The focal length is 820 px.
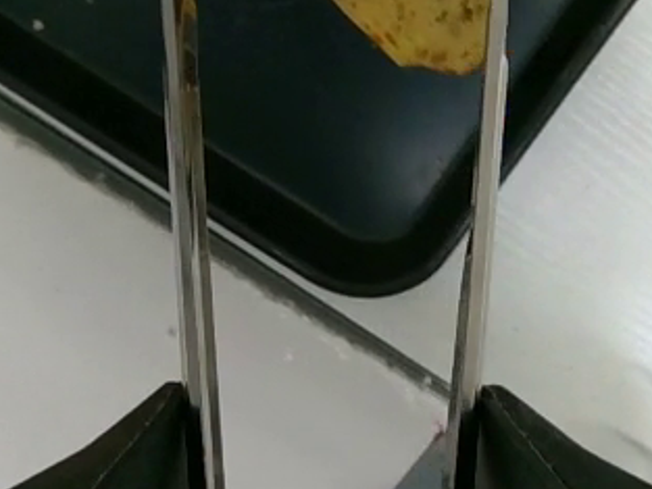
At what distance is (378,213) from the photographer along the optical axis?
0.324 meters

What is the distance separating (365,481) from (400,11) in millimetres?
212

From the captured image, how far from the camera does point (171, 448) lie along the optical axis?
12.3cm

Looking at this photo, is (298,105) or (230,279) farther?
(230,279)

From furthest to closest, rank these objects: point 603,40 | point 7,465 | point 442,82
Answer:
point 7,465
point 442,82
point 603,40

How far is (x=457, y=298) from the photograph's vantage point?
328 millimetres

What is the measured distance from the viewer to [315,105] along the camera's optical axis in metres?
0.314

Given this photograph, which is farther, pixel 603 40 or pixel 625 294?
pixel 625 294

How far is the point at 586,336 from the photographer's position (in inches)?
12.65

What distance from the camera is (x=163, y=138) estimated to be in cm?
33.0

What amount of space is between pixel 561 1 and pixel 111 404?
0.267 m

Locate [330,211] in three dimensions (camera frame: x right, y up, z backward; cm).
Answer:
(0.2, 1.3, -32.9)

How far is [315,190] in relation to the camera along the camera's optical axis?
0.327 m

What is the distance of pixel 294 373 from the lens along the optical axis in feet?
1.177

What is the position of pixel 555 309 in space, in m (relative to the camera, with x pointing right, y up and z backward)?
(0.090, -0.026, -0.320)

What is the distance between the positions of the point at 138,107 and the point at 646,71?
0.192 metres

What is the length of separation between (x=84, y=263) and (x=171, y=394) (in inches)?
9.58

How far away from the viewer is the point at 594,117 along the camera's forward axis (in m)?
0.289

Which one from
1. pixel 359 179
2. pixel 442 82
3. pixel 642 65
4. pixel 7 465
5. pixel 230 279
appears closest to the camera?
pixel 642 65

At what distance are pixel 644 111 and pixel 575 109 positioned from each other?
0.023 metres

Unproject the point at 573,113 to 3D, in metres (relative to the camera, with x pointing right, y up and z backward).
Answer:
(0.088, 0.046, -0.290)

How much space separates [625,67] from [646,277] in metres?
0.080

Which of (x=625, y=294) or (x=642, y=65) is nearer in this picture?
(x=642, y=65)
